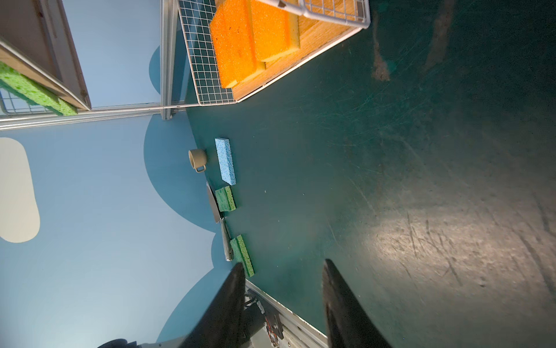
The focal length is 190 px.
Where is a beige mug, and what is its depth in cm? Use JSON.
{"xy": [197, 155], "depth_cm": 72.2}
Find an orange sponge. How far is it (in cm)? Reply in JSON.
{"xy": [275, 23], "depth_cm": 23.0}
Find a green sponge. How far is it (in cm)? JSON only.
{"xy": [238, 244], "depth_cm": 60.8}
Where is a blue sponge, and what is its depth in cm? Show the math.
Position in the image: (223, 143)
Opposite edges: (221, 138), (229, 184)
Size in pixels = √((229 − 221)² + (184 − 138)²) = 47 px
True size ≈ 12.0 cm
Depth = focal length × true size / size in pixels = 190 × 12.0 / 47 = 48.5 cm
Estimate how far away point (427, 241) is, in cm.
17.6
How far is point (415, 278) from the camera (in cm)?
19.3
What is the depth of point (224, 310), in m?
0.066
